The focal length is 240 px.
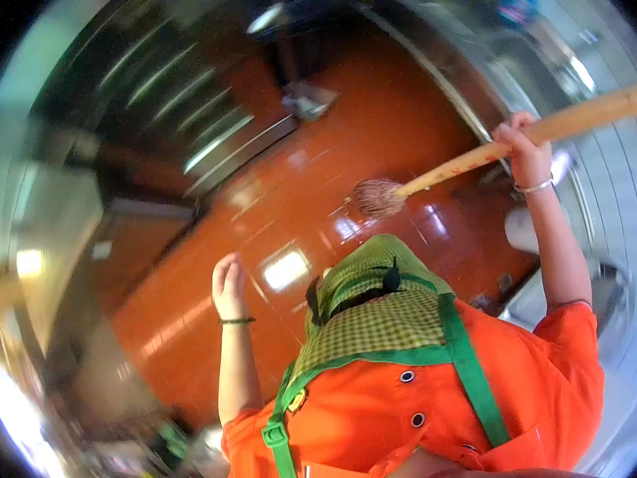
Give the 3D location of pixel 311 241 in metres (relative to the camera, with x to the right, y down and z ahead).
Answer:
(-0.049, 0.018, 1.682)

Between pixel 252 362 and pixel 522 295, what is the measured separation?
1.416 metres

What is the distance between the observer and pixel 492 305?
1.187 m

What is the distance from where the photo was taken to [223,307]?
0.374 metres

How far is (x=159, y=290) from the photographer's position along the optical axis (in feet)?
4.288

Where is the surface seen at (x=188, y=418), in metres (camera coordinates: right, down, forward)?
(-1.032, 1.354, 1.291)

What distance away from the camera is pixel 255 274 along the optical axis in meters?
1.368

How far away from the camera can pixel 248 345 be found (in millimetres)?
375

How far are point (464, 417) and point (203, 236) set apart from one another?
4.696ft

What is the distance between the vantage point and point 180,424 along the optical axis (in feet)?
4.349

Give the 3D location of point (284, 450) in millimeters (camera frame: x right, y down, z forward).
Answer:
(-35, 190, 157)

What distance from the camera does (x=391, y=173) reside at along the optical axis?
1.779m

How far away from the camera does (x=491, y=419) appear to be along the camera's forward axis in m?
0.109

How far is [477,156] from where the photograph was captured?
0.298 meters
